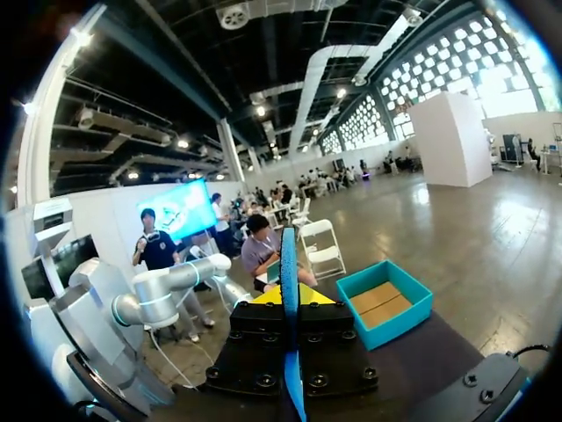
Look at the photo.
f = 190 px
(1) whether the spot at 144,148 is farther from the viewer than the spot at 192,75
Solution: Yes
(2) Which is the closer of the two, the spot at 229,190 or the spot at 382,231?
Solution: The spot at 382,231
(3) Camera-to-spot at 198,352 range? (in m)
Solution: Roughly 1.5 m
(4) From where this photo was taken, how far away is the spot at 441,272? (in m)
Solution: Roughly 1.6 m
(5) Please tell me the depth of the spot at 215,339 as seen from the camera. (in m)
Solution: Roughly 1.7 m
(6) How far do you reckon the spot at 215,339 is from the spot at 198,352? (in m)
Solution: Roughly 0.3 m
